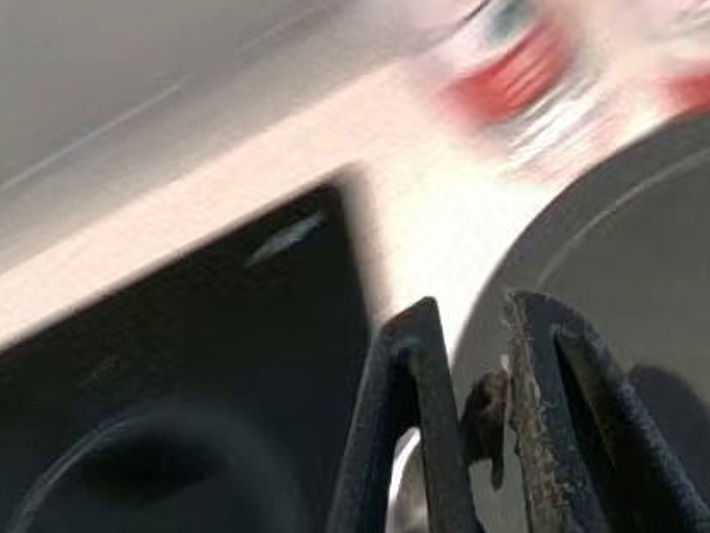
(1) Estimate depth: the spot at x=113, y=222.
Solution: 62.0 cm
(2) At what distance from the camera does the spot at x=433, y=281 appear?
Solution: 49.8 cm
(3) distance camera the spot at x=193, y=472
Solution: 51.5 cm
(4) What's the range from the camera to the spot at x=283, y=418?
Solution: 50.1 cm
(5) Camera-to-spot at x=80, y=307 range?
Solution: 60.5 cm
(6) Estimate the distance from the camera to the spot at x=606, y=41.
Solution: 48.9 cm
(7) The spot at x=332, y=283 is how far from the camera?
Solution: 52.0 cm
(8) what's the real distance the spot at x=283, y=418 to the spot at x=80, y=307
Solution: 16.3 cm
